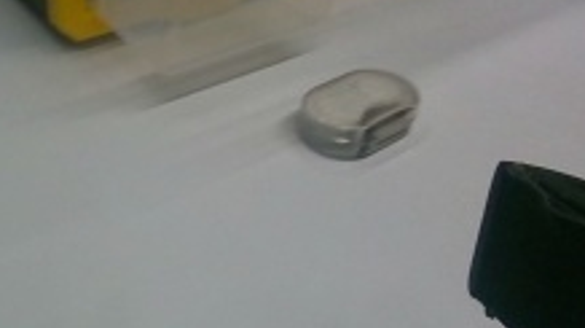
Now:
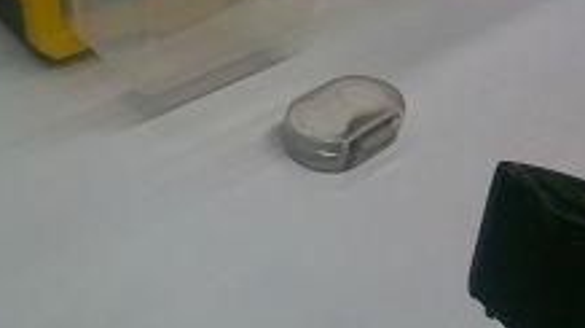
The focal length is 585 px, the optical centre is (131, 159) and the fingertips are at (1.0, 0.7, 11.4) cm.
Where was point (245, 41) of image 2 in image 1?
[266, 33]
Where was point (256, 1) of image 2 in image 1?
out of view
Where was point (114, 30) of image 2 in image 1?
[137, 16]
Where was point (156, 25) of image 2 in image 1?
[180, 14]
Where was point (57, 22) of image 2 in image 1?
[81, 3]
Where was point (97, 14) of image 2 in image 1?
out of view
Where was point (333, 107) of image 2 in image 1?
[349, 97]
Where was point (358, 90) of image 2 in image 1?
[374, 83]
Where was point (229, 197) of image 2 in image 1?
[244, 178]
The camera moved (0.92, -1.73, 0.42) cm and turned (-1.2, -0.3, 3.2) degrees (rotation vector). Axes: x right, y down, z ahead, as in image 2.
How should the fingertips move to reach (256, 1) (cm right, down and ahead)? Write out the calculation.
Same point in image 1: out of view, so can't triangulate
Depth by eye ≈ 29.1 cm
Right of the camera = (x - centre x) · depth / focal length = (256 - 131) · 29.1 / 585 = 6.2 cm
Down from the camera = (y - centre y) · depth / focal length = (1 - 159) · 29.1 / 585 = -7.9 cm
From the fingertips = (right, down, depth) - fingertips = (6.2, -7.9, 29.1) - (1.0, 0.7, 11.4) = (5.2, -8.6, 17.7) cm
Between the fingers? no
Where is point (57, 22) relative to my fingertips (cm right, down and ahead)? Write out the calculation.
Same point in image 1: (81, 3)
Lens distortion: small
Without the rotation = (81, 3) rotated by (1.2, 0.3, -3.2) degrees = (75, -7)
Shift in y = -7 - 22 = -29 px
Pixels from centre = -7 - 159 = -166 px
Depth = (focal length · move down - pixels from centre · move ahead) / shift = (585 · (-1.73) - (-166) · 0.42) / (-29) = (-1012.05 - (-69.72)) / (-29) = -942.33 / (-29) = 32.5 cm
Right of the camera = (x - centre x) · depth / focal length = (57 - 131) · 32.5 / 585 = -4.1 cm
Down from the camera = (y - centre y) · depth / focal length = (22 - 159) · 32.5 / 585 = -7.6 cm
From the fingertips = (right, down, depth) - fingertips = (-4.1, -7.6, 32.5) - (1.0, 0.7, 11.4) = (-5.1, -8.3, 21.1) cm
Between the fingers? no
